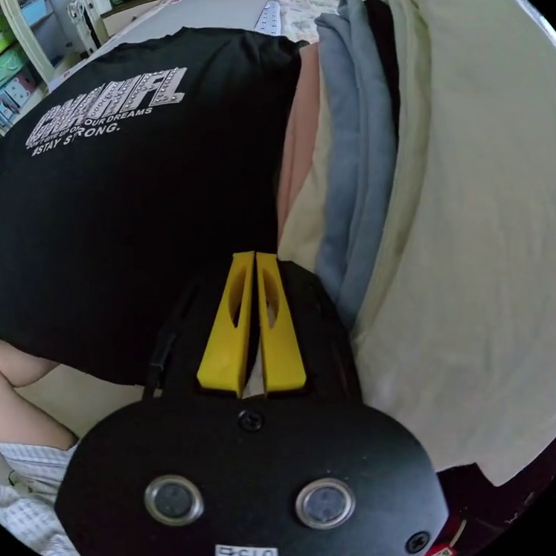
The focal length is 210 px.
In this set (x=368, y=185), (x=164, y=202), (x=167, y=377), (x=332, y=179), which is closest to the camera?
(x=167, y=377)

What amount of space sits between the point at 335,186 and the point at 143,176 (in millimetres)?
208

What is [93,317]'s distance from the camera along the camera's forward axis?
18.2 cm

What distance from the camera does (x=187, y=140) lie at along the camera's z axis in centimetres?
20.6

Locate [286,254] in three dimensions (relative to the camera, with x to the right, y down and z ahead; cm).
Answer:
(0.7, -1.9, 17.0)

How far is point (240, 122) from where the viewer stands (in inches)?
8.55

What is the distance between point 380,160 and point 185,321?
13.1 centimetres

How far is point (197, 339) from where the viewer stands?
2.79 inches

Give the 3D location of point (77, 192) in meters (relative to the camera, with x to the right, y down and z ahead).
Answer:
(-0.258, -0.108, 0.180)

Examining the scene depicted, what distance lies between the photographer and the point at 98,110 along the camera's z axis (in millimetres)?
201

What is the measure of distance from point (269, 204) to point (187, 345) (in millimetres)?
174

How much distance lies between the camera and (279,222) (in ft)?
0.647

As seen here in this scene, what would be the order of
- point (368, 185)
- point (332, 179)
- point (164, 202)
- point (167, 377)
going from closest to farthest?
point (167, 377)
point (368, 185)
point (332, 179)
point (164, 202)

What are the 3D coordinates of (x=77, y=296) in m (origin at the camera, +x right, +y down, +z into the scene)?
(-0.230, 0.026, 0.175)

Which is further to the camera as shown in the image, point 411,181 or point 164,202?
point 164,202

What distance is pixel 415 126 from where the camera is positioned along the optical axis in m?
0.069

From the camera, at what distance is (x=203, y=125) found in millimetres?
211

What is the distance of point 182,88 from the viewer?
0.718 feet

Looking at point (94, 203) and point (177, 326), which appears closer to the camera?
point (177, 326)

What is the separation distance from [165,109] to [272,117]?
0.500 ft

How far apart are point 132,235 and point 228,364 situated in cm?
19.7

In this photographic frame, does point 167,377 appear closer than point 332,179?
Yes

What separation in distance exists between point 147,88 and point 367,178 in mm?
374
